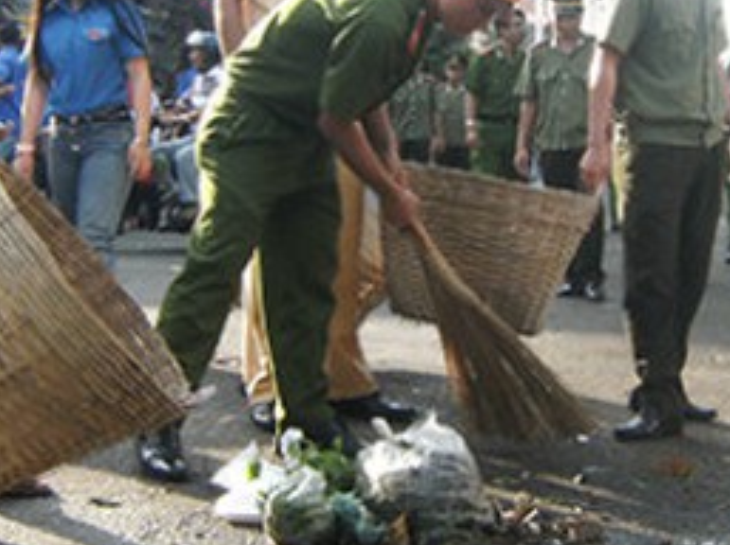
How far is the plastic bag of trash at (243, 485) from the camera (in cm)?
372.5
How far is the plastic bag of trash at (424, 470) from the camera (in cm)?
359.6
